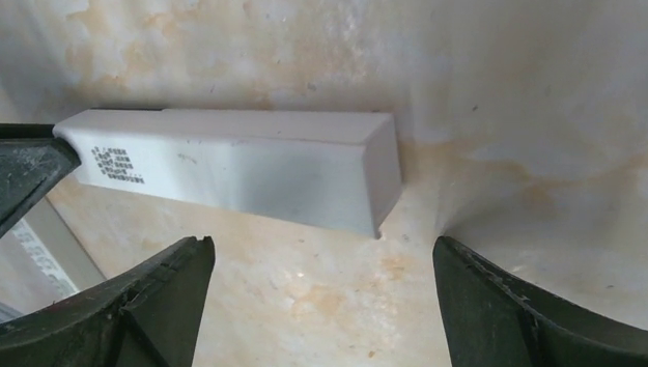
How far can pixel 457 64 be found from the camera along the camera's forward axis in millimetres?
116

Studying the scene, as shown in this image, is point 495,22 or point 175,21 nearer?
point 495,22

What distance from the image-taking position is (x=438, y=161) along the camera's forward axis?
0.441 feet

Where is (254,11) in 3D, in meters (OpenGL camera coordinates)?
(-0.022, 0.053, -0.140)

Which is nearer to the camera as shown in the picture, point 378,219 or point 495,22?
point 495,22

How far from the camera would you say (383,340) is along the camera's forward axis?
0.19 meters

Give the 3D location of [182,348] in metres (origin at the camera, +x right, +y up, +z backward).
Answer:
(-0.039, -0.045, -0.123)

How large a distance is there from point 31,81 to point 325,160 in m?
0.19

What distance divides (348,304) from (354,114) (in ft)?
0.30

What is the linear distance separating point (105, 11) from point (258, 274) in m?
0.13

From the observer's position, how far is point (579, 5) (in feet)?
0.32

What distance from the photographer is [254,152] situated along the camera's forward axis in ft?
0.45

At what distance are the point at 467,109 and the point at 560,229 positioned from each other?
44mm

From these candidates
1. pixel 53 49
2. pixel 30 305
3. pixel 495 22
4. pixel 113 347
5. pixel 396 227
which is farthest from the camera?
pixel 30 305

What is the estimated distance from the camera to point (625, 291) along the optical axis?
0.410 feet

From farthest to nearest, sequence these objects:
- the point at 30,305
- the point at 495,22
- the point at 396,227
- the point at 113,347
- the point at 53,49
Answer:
1. the point at 30,305
2. the point at 53,49
3. the point at 396,227
4. the point at 495,22
5. the point at 113,347

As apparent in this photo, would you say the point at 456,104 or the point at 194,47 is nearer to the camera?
the point at 456,104

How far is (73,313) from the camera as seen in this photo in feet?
0.27

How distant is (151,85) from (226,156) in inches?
2.53

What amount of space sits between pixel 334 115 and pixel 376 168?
0.078 feet

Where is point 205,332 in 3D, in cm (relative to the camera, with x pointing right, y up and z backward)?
(-7.4, -9.4, -28.2)

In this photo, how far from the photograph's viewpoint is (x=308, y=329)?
0.22 metres

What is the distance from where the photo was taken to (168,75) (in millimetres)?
175
